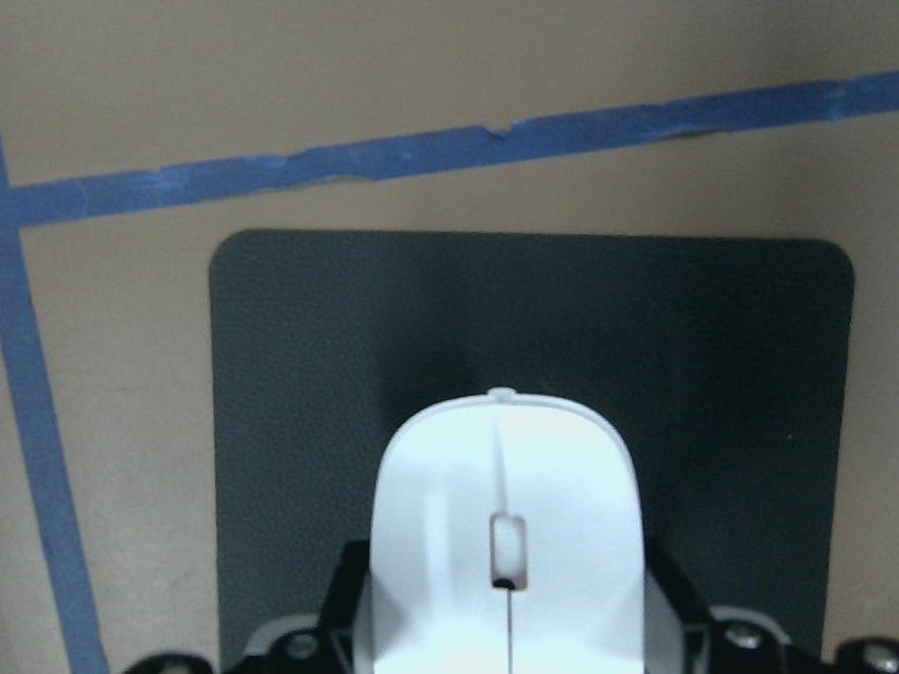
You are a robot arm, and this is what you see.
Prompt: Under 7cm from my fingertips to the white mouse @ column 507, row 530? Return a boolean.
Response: true

